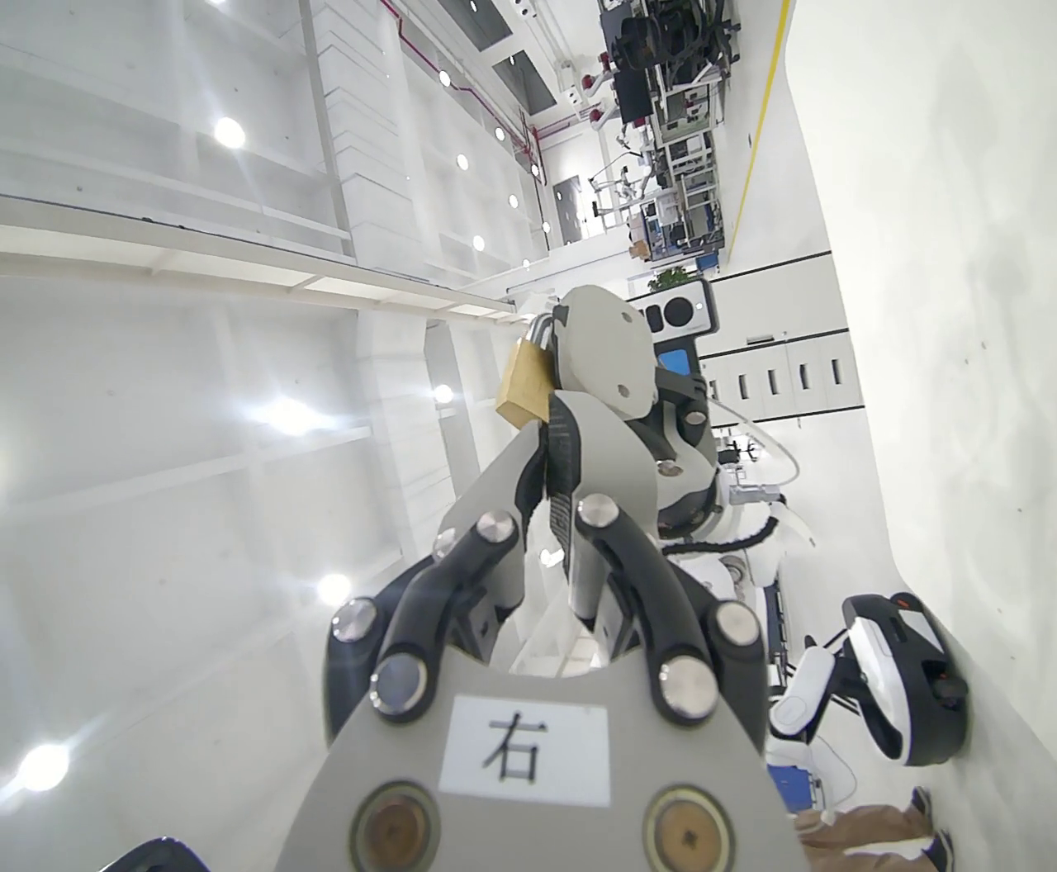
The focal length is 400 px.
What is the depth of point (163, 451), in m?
2.07
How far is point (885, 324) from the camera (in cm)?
35.0
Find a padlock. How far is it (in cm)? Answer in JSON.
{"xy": [526, 386], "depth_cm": 14.4}
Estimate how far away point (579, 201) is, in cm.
609.1
